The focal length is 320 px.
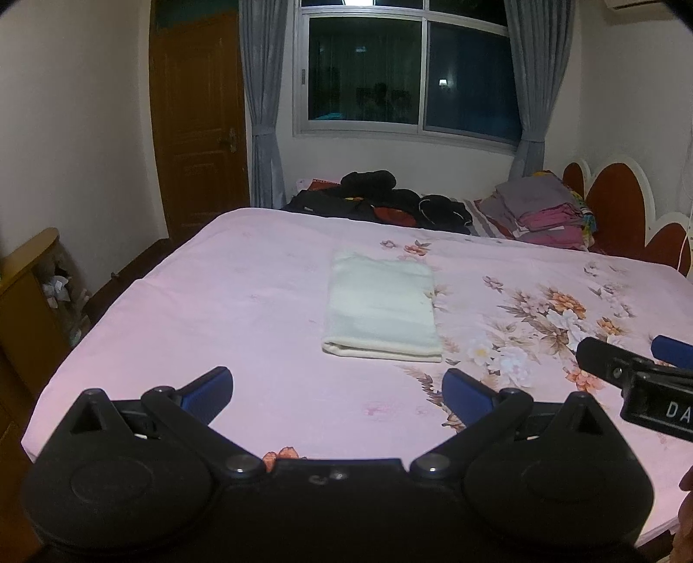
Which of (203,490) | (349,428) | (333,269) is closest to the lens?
(203,490)

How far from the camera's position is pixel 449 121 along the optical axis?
1.96 m

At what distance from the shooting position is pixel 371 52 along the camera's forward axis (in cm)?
176.2

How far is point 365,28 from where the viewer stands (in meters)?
1.66

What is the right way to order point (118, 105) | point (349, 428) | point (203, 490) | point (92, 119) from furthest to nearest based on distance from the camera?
point (118, 105)
point (92, 119)
point (349, 428)
point (203, 490)

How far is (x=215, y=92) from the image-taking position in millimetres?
1890

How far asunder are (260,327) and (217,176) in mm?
2135

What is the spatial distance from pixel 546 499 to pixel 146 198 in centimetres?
295.7

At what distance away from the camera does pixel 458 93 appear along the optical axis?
183.8 cm

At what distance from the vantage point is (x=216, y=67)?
1.78 meters

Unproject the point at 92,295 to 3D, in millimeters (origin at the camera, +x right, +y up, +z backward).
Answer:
(-1803, -8, -1848)

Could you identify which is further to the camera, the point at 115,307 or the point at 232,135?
the point at 232,135

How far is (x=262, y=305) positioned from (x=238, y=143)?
6.538 ft

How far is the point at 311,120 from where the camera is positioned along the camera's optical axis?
2059mm

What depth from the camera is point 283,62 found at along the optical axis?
70.42 inches

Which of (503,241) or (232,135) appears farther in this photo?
(232,135)

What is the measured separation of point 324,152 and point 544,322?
1.97 m

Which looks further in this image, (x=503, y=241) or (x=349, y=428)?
(x=503, y=241)

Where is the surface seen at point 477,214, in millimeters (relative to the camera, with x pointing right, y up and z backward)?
(877, 505, -1879)

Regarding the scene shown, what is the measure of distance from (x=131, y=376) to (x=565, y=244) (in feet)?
6.25

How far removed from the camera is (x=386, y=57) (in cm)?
176.9

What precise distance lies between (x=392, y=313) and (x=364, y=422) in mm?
203

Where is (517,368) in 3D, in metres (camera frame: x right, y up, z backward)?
(0.282, -0.118, -0.449)
